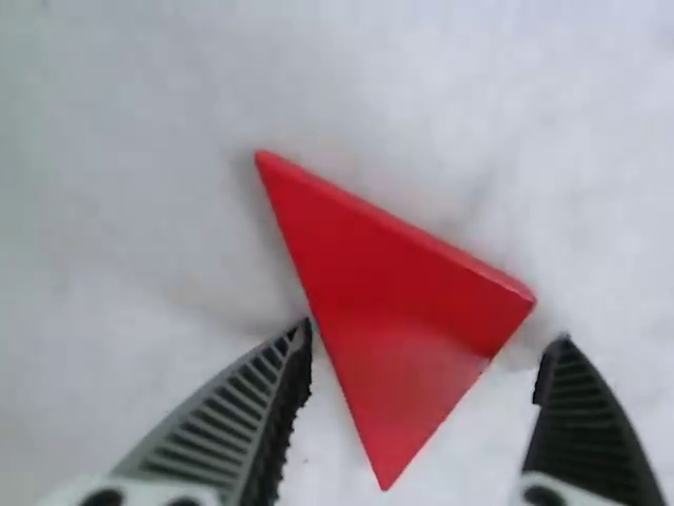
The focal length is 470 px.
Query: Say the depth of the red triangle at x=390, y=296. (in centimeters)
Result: 11.0
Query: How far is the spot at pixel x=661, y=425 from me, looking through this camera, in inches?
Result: 5.2
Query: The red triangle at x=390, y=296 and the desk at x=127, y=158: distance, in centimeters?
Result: 6.5
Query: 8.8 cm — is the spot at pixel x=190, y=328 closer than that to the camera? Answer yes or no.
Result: No.
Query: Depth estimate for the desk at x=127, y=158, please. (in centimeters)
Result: 10.0
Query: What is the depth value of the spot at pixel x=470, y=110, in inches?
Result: 3.7
